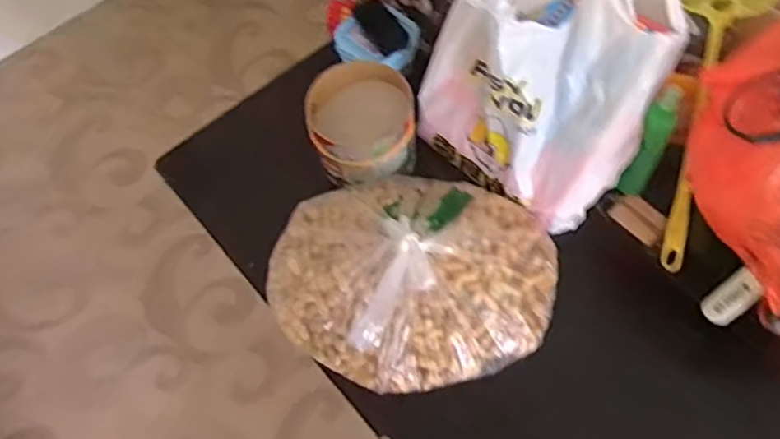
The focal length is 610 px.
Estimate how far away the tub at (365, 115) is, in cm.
88.4
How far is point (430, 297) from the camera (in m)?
0.724
